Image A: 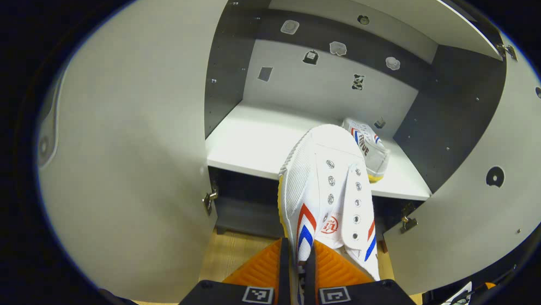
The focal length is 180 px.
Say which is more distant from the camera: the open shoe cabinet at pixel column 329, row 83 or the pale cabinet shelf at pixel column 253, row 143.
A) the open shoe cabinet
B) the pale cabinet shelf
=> A)
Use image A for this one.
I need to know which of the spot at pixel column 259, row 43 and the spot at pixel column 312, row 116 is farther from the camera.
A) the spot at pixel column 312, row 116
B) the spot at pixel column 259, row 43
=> A)
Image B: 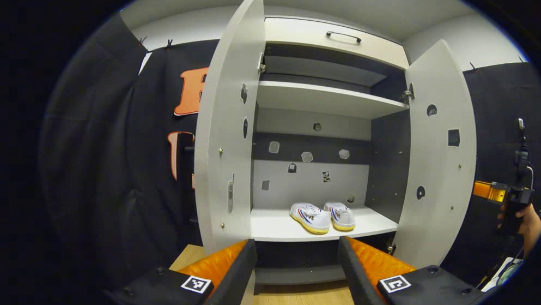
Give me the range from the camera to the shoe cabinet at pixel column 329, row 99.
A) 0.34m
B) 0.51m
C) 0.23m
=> B)
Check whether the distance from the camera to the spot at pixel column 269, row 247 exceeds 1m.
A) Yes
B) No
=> B)
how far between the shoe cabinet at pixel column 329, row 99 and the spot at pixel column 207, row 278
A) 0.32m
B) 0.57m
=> B)
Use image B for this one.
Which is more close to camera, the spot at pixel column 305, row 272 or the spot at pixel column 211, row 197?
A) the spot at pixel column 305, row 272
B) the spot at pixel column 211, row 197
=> B)
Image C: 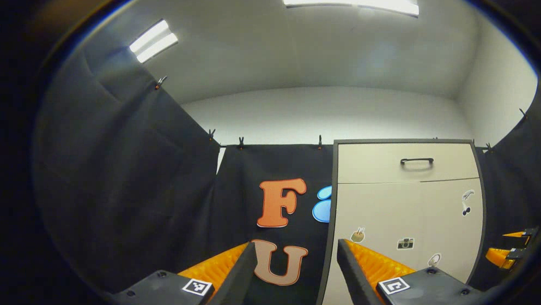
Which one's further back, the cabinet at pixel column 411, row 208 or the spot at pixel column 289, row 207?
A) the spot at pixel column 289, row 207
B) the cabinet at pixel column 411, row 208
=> A)
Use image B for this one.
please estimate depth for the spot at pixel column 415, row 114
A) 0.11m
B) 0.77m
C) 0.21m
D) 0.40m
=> D)
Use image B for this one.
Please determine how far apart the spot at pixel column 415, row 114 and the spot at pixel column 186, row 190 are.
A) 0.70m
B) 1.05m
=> B)
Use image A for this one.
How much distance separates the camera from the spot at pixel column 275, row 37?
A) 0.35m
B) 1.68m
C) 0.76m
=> A)
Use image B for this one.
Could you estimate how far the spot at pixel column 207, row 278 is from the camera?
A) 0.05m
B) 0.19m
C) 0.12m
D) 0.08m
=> D)
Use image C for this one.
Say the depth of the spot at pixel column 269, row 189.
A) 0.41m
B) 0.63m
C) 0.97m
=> C)
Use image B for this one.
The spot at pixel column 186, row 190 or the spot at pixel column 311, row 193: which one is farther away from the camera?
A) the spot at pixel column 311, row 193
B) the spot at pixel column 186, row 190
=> B)
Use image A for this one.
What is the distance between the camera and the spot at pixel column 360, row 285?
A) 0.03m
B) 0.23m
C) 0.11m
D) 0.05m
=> D)
